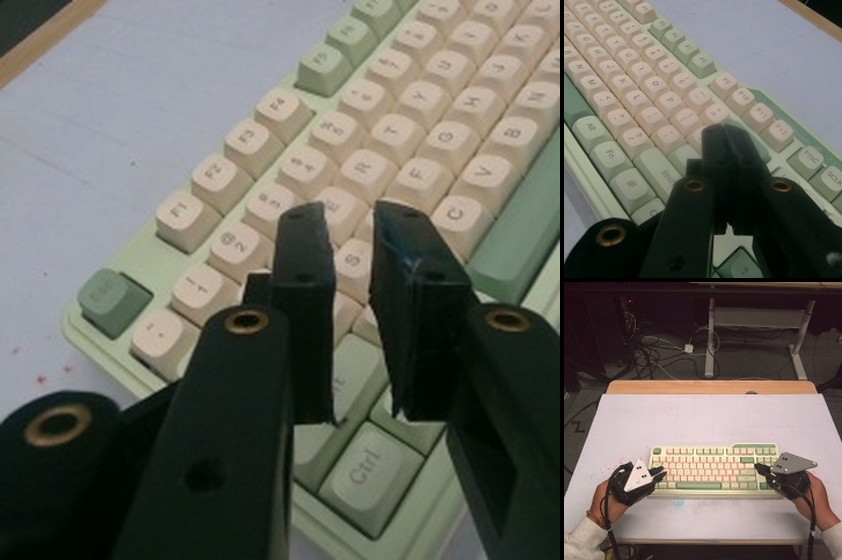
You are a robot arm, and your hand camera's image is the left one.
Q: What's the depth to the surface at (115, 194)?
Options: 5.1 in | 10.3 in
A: 10.3 in
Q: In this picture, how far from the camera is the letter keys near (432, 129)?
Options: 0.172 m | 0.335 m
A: 0.172 m
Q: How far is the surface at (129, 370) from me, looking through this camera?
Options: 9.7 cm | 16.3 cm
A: 16.3 cm
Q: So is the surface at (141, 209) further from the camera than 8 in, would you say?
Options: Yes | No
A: Yes
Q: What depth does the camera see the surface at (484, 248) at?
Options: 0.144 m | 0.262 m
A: 0.144 m
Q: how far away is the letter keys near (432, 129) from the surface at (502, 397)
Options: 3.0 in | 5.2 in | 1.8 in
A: 5.2 in
